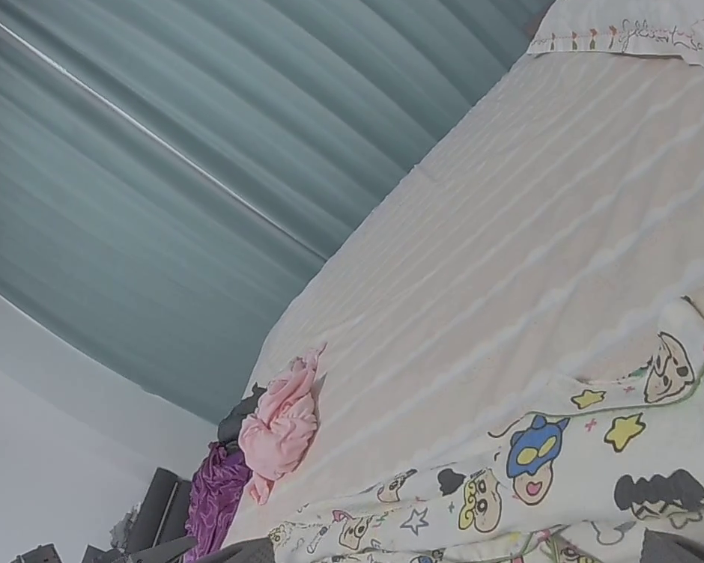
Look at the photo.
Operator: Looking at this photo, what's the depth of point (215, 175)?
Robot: 5.8 feet
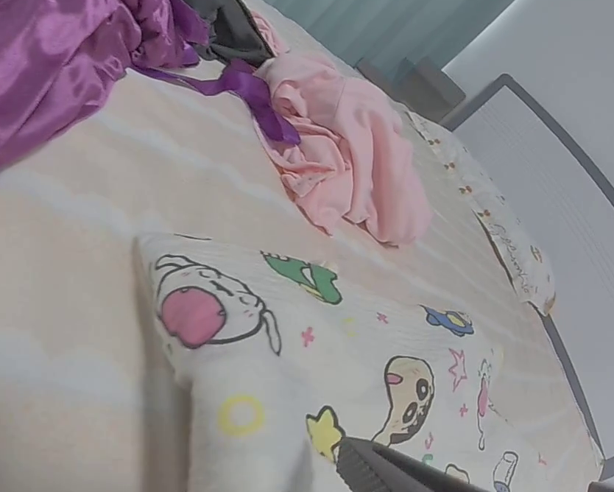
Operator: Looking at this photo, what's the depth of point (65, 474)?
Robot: 0.3 feet
